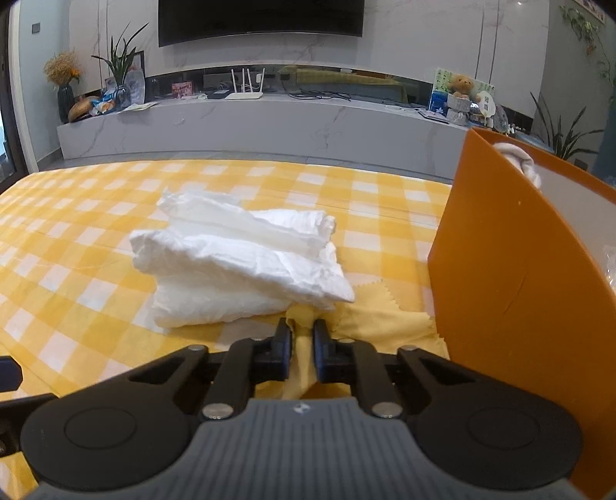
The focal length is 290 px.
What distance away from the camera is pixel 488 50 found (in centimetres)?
102.5

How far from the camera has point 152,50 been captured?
1289mm

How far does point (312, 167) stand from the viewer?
34.4 centimetres

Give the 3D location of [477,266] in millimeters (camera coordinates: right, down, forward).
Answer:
(87, 3, 127)

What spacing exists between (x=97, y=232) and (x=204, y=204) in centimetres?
18.0

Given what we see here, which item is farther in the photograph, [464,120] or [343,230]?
[464,120]

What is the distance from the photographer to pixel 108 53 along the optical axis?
124.9cm

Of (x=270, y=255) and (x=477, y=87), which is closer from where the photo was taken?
(x=270, y=255)

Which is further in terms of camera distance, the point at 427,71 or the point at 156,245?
the point at 427,71

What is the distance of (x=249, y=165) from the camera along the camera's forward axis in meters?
0.346

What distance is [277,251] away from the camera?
5.11 inches

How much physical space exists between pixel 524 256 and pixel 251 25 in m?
1.660

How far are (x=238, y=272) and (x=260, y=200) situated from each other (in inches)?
6.68

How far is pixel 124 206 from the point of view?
0.871ft

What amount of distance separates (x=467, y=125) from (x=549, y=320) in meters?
1.595

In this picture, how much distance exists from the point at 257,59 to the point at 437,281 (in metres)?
1.668

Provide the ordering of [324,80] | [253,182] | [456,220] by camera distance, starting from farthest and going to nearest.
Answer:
[324,80]
[253,182]
[456,220]

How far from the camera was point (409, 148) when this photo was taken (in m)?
1.324

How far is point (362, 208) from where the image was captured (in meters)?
0.274

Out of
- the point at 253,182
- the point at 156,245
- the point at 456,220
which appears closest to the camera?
the point at 156,245

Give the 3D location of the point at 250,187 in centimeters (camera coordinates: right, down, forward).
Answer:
(-5.9, -7.9, 29.9)

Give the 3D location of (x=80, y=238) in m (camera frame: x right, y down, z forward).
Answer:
(-0.223, -0.022, 0.221)

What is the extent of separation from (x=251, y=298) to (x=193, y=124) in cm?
160.9
